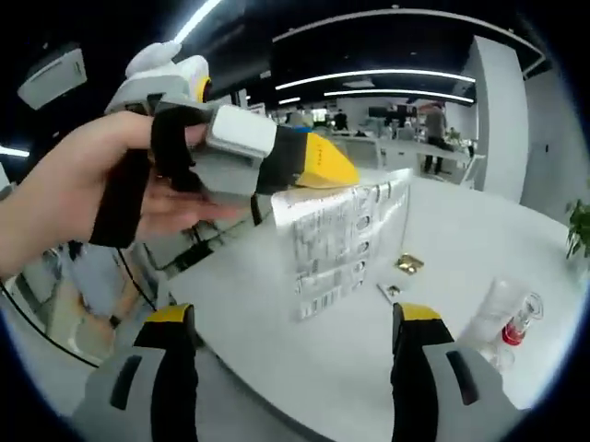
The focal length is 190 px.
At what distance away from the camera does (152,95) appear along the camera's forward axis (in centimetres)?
7.3

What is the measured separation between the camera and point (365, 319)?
0.287 meters

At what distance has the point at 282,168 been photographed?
9.8cm

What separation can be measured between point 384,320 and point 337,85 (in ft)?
18.261

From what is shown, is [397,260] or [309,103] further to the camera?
[309,103]

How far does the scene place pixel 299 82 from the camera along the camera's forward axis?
4.335 metres

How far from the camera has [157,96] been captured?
0.074 meters

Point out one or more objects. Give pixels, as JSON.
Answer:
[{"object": "flat white box", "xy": [346, 235]}, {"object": "bottles", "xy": [502, 321]}]

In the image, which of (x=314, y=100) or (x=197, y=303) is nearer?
(x=197, y=303)

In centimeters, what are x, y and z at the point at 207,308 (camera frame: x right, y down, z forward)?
(-17.1, 17.5, 34.2)

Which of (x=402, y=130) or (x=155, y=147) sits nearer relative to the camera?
(x=155, y=147)

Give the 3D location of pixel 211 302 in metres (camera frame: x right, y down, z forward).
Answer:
(-0.167, 0.168, 0.356)

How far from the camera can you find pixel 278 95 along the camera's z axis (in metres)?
4.759

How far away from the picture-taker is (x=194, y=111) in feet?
0.252

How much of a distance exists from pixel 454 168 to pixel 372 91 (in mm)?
2815

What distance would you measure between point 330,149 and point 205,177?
0.070m

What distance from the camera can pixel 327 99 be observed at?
450.2 cm

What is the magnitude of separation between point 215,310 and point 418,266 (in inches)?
17.61
